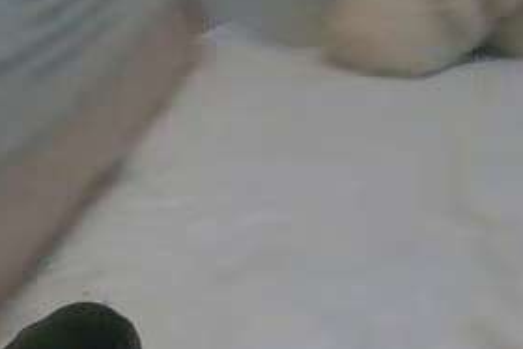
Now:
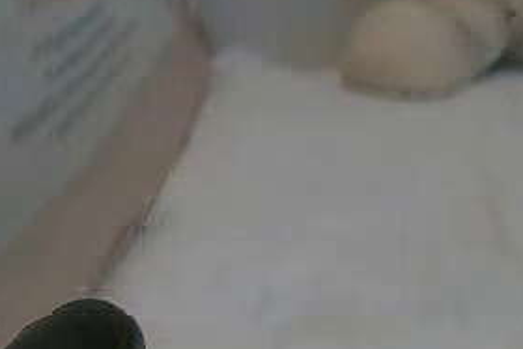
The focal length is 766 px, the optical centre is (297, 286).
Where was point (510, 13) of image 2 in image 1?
[492, 0]
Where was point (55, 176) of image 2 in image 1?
[29, 115]
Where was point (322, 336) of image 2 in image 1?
[278, 277]
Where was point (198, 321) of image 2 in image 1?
[161, 259]
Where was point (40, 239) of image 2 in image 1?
[10, 171]
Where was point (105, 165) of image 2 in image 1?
[81, 113]
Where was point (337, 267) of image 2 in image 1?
[299, 219]
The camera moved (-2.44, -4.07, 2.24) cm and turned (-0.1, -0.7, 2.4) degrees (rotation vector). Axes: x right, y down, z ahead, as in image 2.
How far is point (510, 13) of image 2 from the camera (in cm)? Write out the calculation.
Match in image 1: (492, 0)
Lens distortion: small
Without the rotation = (492, 0) rotated by (0.1, 0.7, -2.4) degrees = (490, -11)
Shift in y = -11 - 13 = -24 px
Pixels from centre = -11 - 286 = -297 px
Depth = (focal length * move down - pixels from centre * move ahead) / shift = (766 * (-4.07) - (-297) * 2.24) / (-24) = (-3117.62 - (-665.28)) / (-24) = -2452.34 / (-24) = 102.2 cm
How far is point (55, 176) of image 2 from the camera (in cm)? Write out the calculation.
Match in image 1: (29, 115)
Lens distortion: small
Without the rotation = (29, 115) rotated by (0.1, 0.7, -2.4) degrees = (32, 125)
Shift in y = 125 - 176 = -51 px
Pixels from centre = 125 - 286 = -161 px
Depth = (focal length * move down - pixels from centre * move ahead) / shift = (766 * (-4.07) - (-161) * 2.24) / (-51) = (-3117.62 - (-360.64)) / (-51) = -2756.98 / (-51) = 54.1 cm
